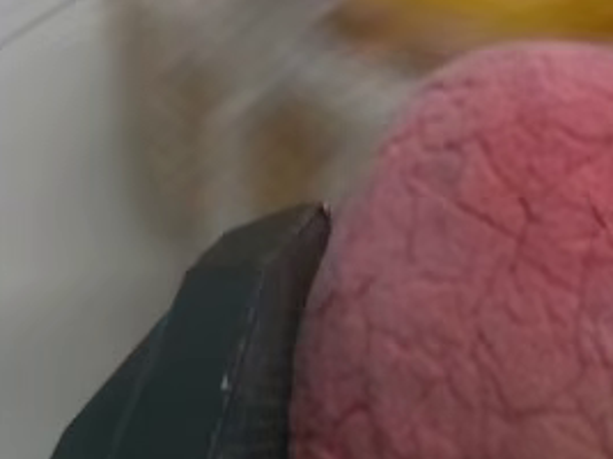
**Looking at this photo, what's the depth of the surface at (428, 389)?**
Around 7.0cm.

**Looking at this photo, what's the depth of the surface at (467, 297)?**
Around 7.1cm.

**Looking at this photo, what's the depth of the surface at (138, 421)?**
Around 6.5cm.

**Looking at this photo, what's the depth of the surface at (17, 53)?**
Around 31.3cm.

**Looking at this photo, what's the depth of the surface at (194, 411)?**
Around 6.5cm.

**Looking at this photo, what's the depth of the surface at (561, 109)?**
Around 7.6cm.

